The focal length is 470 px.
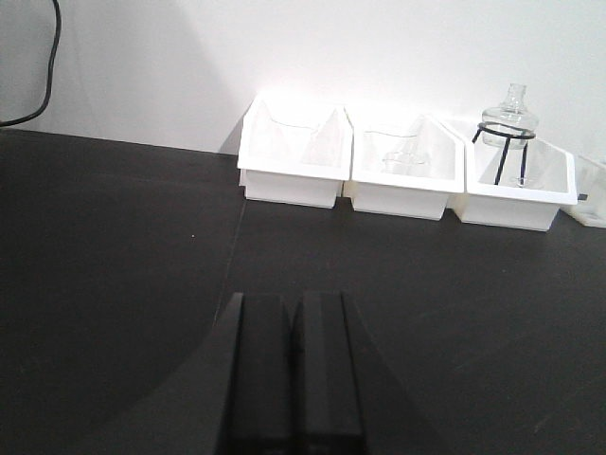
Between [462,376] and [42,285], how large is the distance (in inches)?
14.71

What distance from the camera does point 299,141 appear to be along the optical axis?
800mm

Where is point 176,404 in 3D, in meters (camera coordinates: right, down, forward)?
(-0.017, 0.030, 0.072)

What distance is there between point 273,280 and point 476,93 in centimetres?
55.3

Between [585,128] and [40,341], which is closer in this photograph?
[40,341]

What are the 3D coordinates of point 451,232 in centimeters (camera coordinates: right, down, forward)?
(21.9, 3.4, 64.7)

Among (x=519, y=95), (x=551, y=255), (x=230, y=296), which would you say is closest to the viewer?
(x=230, y=296)

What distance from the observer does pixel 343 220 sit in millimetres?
644

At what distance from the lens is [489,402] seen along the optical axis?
360 mm

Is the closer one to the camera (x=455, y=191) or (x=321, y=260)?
(x=321, y=260)

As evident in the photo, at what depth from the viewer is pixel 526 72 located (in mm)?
806

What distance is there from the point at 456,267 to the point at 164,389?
52.7 cm

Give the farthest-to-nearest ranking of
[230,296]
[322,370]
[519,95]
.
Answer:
[519,95] → [230,296] → [322,370]

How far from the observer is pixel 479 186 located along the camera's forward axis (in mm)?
651

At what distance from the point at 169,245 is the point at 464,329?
0.32 m

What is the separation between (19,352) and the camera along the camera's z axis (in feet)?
1.15

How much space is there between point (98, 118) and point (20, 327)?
548 mm

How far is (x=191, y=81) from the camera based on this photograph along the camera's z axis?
81.4 cm

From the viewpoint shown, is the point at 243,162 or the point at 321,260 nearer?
the point at 321,260

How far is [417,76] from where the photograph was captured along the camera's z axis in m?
0.81

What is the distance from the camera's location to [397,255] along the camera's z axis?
567 millimetres

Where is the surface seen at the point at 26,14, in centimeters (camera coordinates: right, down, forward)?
(-43.2, -31.5, 76.9)

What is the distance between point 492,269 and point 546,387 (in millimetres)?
194
